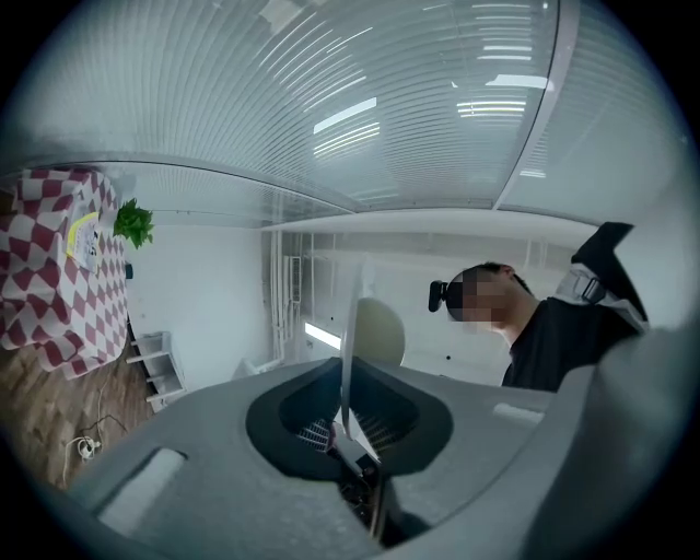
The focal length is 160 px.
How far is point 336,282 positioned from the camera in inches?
120.70

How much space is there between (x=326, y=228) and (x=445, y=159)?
206.5 cm

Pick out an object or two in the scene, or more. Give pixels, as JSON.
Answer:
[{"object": "plate", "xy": [351, 338]}]

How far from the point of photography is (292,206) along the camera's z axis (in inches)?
53.37

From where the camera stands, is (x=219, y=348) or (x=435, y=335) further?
(x=219, y=348)

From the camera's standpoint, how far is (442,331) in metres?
2.071

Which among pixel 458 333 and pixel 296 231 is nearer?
pixel 458 333

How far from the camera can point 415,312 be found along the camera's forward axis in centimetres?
228.6

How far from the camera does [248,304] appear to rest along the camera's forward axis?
3.068 m

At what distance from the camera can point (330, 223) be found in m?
2.019

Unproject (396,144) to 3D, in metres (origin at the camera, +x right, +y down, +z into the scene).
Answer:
(0.182, -0.494, 0.492)

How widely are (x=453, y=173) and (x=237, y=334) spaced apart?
3.931 meters

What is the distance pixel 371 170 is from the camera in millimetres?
708

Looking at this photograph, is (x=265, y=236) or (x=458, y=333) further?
(x=265, y=236)

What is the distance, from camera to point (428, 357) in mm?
2206

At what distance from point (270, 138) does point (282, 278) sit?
9.295 ft

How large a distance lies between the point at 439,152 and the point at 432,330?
2.247m

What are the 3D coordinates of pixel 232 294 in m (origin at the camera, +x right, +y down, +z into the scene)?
(-2.176, 0.294, 2.764)
